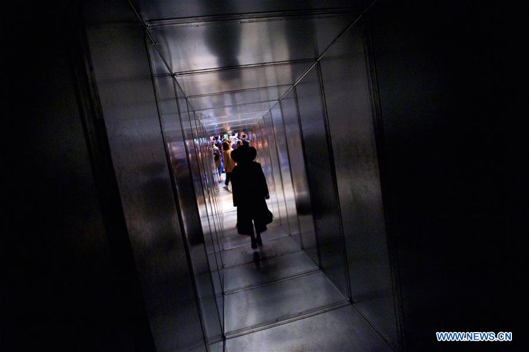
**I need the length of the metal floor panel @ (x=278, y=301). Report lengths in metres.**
It measures roughly 1.304m.

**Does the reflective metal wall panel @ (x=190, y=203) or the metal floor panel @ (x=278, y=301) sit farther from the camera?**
The metal floor panel sits farther back.

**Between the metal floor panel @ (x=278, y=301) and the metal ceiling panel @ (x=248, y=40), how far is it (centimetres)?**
Just about 277.5cm.

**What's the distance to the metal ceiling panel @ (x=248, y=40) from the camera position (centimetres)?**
It's roughly 260.9cm from the lens.

